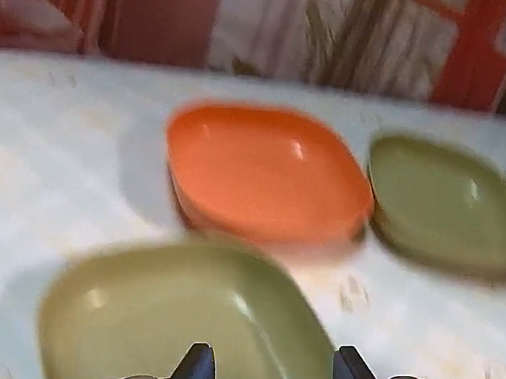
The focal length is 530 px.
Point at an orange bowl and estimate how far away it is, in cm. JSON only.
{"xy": [254, 172], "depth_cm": 37.4}
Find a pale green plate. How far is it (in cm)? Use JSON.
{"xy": [124, 313], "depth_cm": 26.0}
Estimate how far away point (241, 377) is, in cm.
25.5
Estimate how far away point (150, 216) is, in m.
0.325
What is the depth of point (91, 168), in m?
0.342
